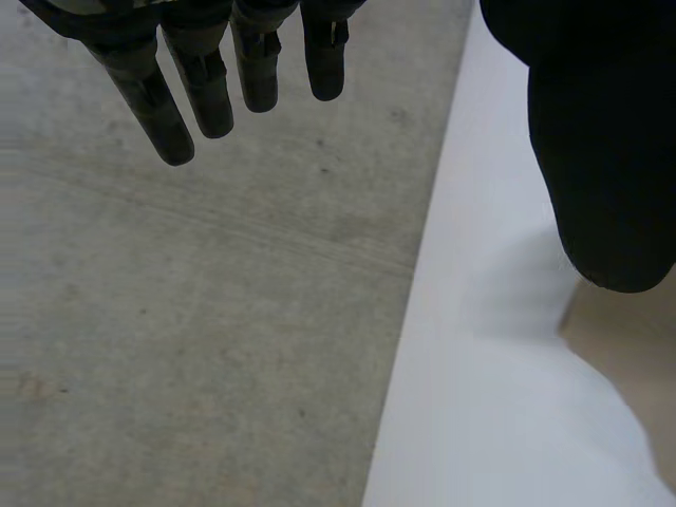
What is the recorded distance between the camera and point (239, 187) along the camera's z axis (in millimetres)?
537

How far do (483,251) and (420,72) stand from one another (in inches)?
14.08

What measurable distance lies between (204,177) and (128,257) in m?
0.135

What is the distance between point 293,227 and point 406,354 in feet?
0.701

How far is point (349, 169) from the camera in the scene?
0.564 metres

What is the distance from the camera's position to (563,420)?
0.697ft

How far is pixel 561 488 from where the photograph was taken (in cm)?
20.2

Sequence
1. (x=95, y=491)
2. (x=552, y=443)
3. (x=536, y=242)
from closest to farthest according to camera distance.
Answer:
(x=552, y=443) → (x=536, y=242) → (x=95, y=491)

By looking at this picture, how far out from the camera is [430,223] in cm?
54.1

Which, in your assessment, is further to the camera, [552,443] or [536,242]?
[536,242]

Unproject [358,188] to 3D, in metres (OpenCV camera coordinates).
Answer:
(0.026, -0.093, 0.562)

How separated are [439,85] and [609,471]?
21.54 inches

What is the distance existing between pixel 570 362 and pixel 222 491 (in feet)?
1.423

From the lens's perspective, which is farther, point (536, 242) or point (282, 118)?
point (282, 118)

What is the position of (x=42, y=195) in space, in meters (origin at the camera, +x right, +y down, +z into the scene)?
(-0.358, -0.074, 0.497)

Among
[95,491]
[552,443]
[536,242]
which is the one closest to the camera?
[552,443]

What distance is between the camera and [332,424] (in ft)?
1.693

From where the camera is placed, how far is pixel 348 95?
578mm

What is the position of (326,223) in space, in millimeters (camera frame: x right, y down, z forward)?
(-16, -44, 549)

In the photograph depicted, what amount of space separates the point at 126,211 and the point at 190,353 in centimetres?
19.2

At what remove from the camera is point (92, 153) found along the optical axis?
0.513 metres

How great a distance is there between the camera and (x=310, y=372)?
0.520m

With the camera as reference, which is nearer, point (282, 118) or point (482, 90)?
point (482, 90)
